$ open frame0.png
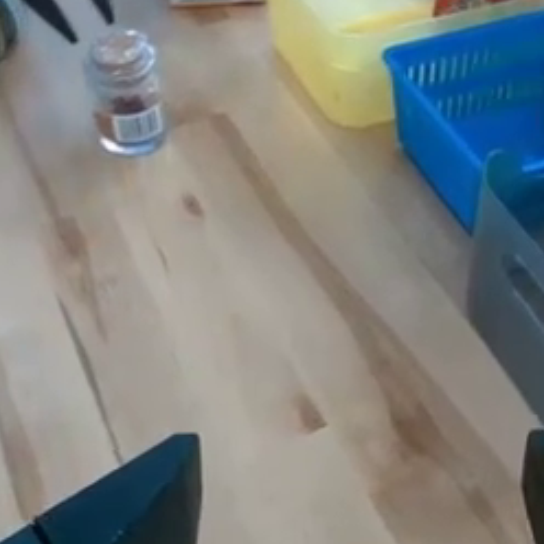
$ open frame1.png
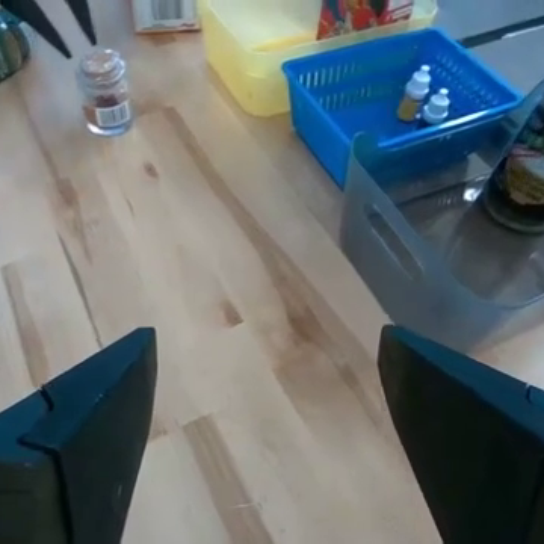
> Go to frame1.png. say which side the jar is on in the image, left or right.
left
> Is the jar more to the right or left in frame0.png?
left
